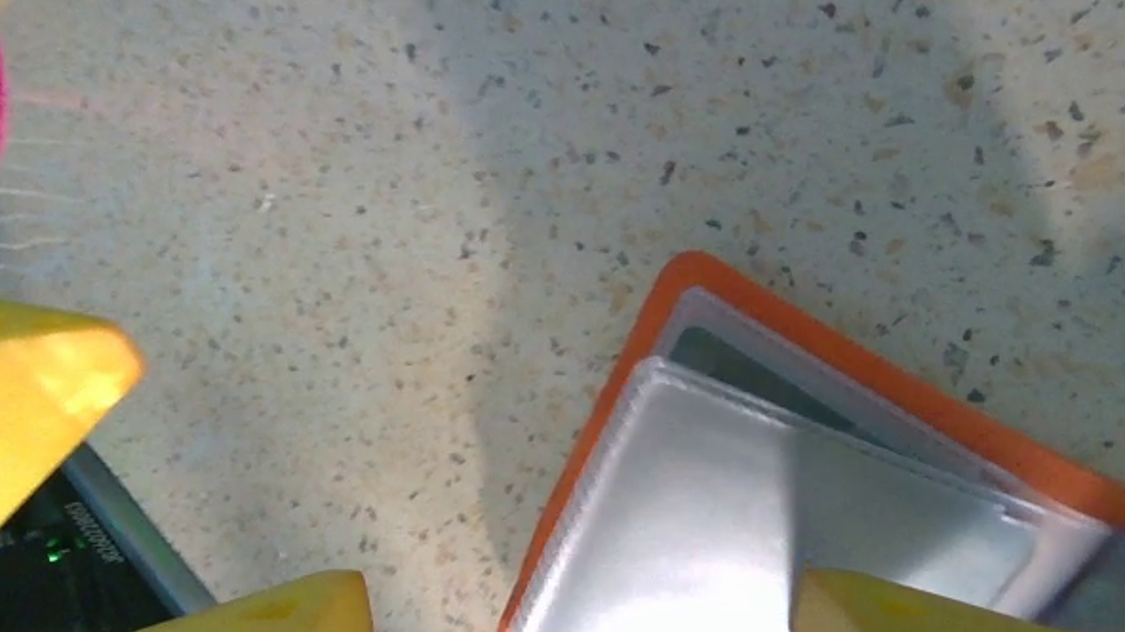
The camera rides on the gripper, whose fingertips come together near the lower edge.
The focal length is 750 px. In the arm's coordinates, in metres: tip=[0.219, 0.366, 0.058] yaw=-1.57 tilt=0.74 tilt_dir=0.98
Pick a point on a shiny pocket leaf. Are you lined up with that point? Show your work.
Shiny pocket leaf: pixel (701, 570)
Where the gripper would land if lowered straight down: (663, 559)
Offset right in the image ≈ 0.006 m
Offset up in the image ≈ 0.000 m
Image right, in the arm's axes = (cos(yaw), sin(yaw)) = (cos(-1.57), sin(-1.57)) = (0.001, -1.000)
Image up, in the arm's axes = (-sin(yaw), cos(yaw)) = (1.000, 0.001)
Move = offset right * image right + offset up * image up = 0.006 * (0.001, -1.000) + 0.000 * (1.000, 0.001) = (0.000, -0.006) m
New position = tip + move = (0.219, 0.366) + (0.000, -0.006) = (0.219, 0.360) m
Distance to move = sqrt(0.000^2 + (-0.006)^2) = 0.006 m
Lined up (within 0.02 m)? 0.006 < 0.02, so yes
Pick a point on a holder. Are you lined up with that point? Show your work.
Holder: pixel (739, 296)
Where the gripper would land if lowered straight down: (663, 559)
Offset right in the image ≈ 0.001 m
Offset up in the image ≈ 0.038 m
Image right, in the arm's axes = (cos(yaw), sin(yaw)) = (cos(-1.57), sin(-1.57)) = (0.001, -1.000)
Image up, in the arm's axes = (-sin(yaw), cos(yaw)) = (1.000, 0.001)
Move = offset right * image right + offset up * image up = 0.001 * (0.001, -1.000) + 0.038 * (1.000, 0.001) = (0.038, -0.001) m
New position = tip + move = (0.219, 0.366) + (0.038, -0.001) = (0.257, 0.365) m
Distance to move = sqrt(0.038^2 + (-0.001)^2) = 0.038 m
Lined up (within 0.02 m)? 0.038 >= 0.02, so no
